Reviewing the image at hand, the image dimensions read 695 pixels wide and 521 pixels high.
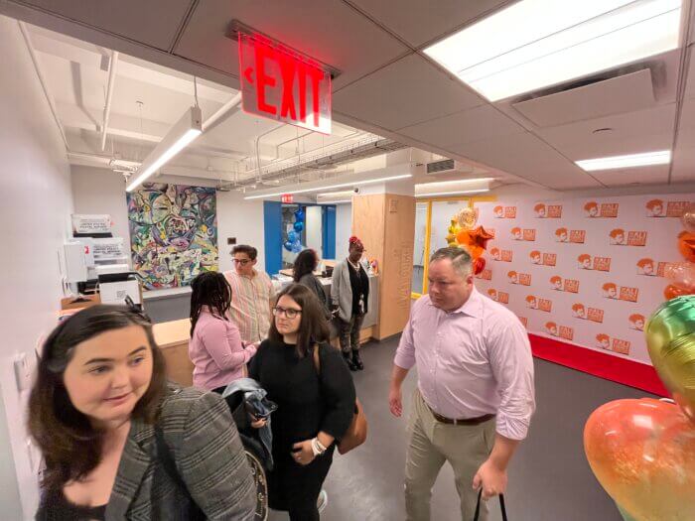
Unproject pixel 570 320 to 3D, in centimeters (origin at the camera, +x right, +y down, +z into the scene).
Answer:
(330, 88, 406)

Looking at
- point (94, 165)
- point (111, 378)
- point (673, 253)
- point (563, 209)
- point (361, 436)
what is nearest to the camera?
point (111, 378)

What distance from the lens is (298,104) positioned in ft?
3.39

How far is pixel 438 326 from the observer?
1479 mm

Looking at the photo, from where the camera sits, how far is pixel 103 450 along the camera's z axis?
638 mm

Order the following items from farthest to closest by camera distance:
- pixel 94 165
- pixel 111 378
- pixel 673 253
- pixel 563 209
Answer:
pixel 94 165 > pixel 563 209 > pixel 673 253 > pixel 111 378

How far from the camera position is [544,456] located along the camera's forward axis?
2316mm

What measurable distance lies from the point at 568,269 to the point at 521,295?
763 mm

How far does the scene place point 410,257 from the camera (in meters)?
4.81

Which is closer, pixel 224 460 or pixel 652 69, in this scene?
pixel 224 460

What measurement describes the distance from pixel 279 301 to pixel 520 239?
452 centimetres

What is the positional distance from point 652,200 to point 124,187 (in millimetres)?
9524

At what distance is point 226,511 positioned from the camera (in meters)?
0.75

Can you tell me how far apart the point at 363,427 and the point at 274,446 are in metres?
0.44

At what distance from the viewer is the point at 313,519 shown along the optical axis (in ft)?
4.42

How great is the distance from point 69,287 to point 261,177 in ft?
11.5

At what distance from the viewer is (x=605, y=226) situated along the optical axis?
375 centimetres

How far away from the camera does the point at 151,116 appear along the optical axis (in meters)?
4.28

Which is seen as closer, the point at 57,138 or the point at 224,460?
the point at 224,460

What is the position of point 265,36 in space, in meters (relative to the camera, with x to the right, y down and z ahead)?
(-0.27, -0.74, 0.91)

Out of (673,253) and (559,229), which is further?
(559,229)

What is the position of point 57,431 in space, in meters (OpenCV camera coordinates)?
(-0.64, 0.38, 0.61)

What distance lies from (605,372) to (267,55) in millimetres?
5159
